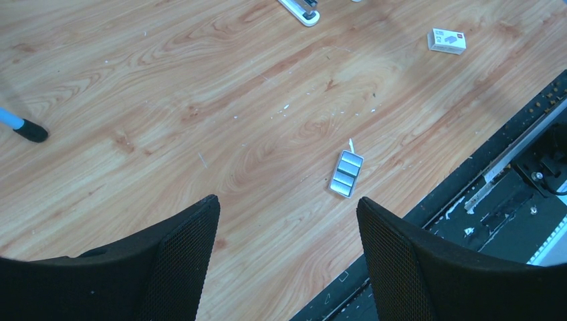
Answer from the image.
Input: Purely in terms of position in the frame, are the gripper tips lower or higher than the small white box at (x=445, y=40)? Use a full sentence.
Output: In the frame, the gripper tips appear lower than the small white box at (x=445, y=40).
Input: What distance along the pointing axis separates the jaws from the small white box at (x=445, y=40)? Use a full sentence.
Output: The approach-axis offset between the TCP and the small white box at (x=445, y=40) is 36.0 centimeters.
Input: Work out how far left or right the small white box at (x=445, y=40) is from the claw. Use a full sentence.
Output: In the left-right direction, the small white box at (x=445, y=40) is displaced from the claw by 24.1 centimeters to the right.
